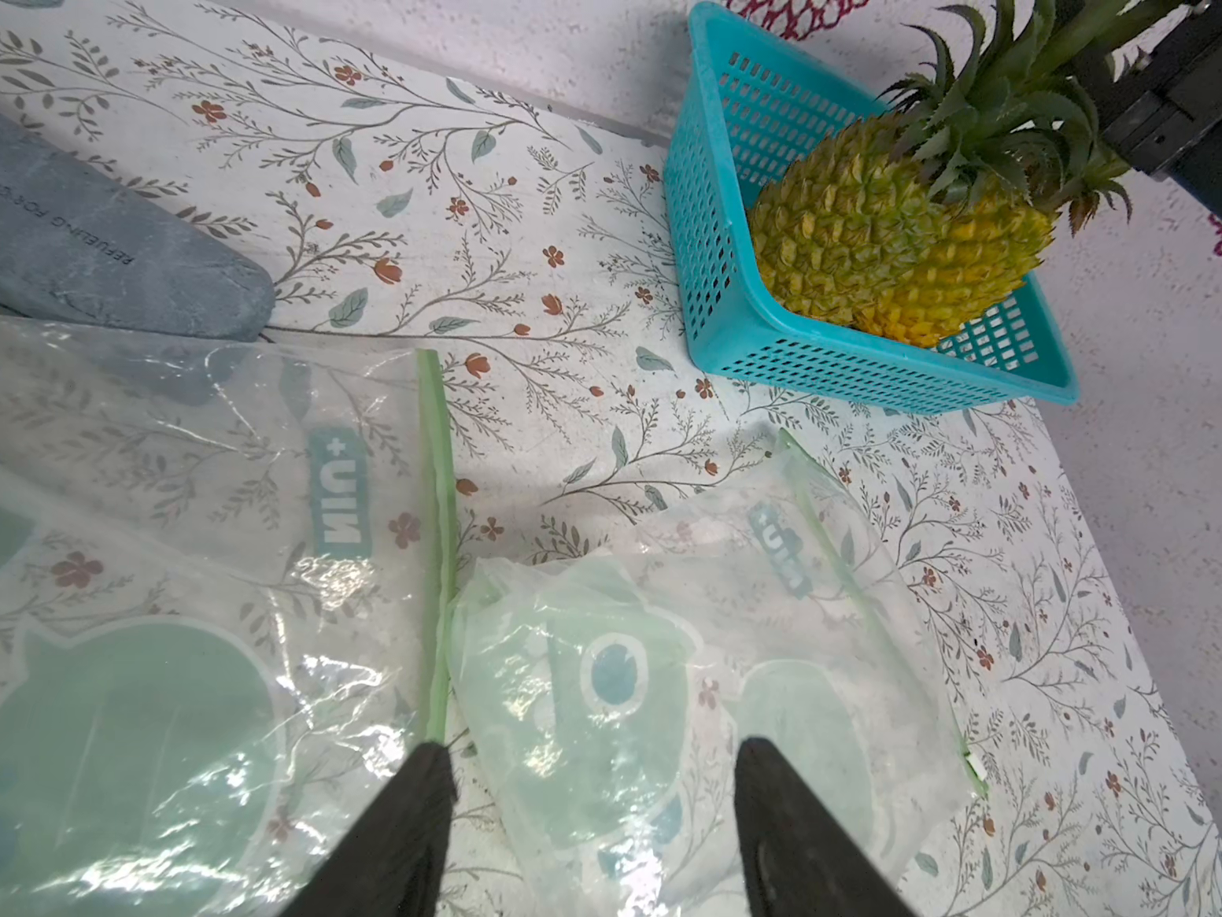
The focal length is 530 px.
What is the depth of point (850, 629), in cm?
35.7
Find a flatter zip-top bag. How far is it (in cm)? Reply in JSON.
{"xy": [133, 655], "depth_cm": 21.0}
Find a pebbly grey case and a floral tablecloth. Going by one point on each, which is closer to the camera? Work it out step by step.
Pebbly grey case: at (51, 228), depth ≈ 22.2 cm
Floral tablecloth: at (541, 245), depth ≈ 37.0 cm
Depths: 22.2 < 37.0
Closer: pebbly grey case
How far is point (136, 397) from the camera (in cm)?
23.3
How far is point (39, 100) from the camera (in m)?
0.268
